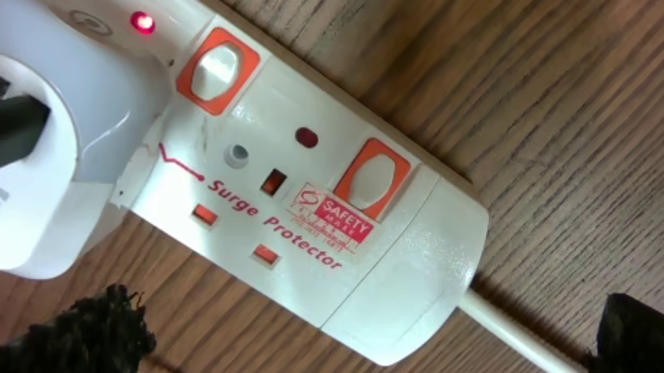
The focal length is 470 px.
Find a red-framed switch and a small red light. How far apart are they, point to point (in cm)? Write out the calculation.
Red-framed switch: pixel (222, 65), depth ≈ 13.2 cm
Small red light: pixel (141, 20), depth ≈ 12.7 cm
Gap across the image ≈ 2.4 cm
Depth gap = 13.2 - 12.7 = 0.5 cm
Straight-line distance = √(gap across the image² + depth gap²) = √(2.4² + 0.5²) = 2.5 cm
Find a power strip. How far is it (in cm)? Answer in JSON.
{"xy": [295, 190], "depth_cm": 13.9}
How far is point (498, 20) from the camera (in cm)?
14.9
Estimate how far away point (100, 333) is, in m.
0.080
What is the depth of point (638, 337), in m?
0.082
